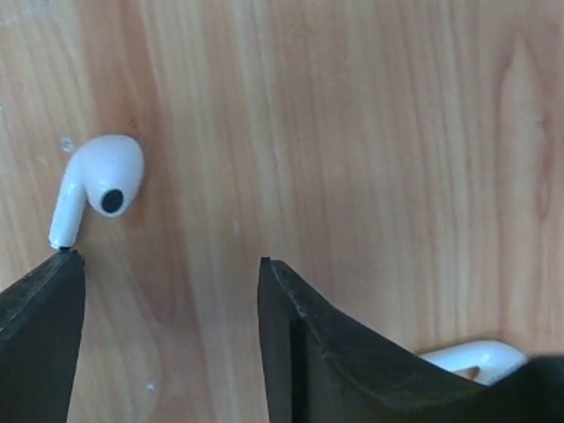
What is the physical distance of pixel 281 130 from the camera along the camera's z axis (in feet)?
0.48

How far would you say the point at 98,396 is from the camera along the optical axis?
0.531 feet

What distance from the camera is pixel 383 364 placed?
0.09m

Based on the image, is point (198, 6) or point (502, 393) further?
point (198, 6)

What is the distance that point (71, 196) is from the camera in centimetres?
13.9

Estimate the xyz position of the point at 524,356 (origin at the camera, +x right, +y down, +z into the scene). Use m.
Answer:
(0.065, 0.039, 0.181)

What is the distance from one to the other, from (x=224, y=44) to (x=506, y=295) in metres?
0.10

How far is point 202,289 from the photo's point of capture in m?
0.16

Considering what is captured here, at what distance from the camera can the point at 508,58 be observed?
0.15 m

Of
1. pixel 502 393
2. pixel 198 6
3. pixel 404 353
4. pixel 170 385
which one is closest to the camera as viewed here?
pixel 502 393

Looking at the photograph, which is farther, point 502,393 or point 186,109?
point 186,109

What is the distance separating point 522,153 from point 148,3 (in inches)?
3.84

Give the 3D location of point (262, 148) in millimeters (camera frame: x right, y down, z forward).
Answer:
(-5, -15, 147)

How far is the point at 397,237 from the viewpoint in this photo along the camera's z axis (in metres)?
0.16

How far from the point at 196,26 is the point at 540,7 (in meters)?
0.08

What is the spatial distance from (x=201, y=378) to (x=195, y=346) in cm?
1.0

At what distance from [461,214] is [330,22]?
6.0cm

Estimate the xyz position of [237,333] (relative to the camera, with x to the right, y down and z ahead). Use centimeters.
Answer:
(-1.2, 3.2, 16.4)

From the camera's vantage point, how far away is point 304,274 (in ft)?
0.53

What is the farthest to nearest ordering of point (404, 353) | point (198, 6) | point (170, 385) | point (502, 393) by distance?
point (170, 385) > point (198, 6) > point (404, 353) > point (502, 393)

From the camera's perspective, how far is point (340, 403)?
0.228 feet

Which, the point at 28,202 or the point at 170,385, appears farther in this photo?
the point at 170,385

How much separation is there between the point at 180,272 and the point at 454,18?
8.7cm
